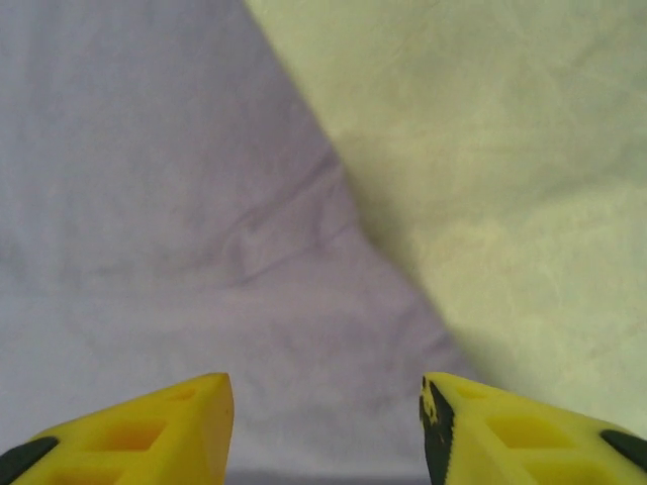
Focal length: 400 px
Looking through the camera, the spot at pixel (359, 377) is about 145 millimetres away.
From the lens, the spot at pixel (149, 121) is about 137 millimetres away.
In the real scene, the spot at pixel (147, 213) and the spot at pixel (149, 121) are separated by 33 millimetres, point to point.
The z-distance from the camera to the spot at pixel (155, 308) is 156 millimetres.
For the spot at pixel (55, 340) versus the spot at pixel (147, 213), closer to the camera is the spot at pixel (147, 213).
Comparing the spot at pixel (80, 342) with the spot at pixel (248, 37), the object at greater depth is the spot at pixel (80, 342).
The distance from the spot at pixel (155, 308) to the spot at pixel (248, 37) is 105 millimetres.
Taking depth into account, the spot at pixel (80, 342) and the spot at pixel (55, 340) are 13 millimetres apart.
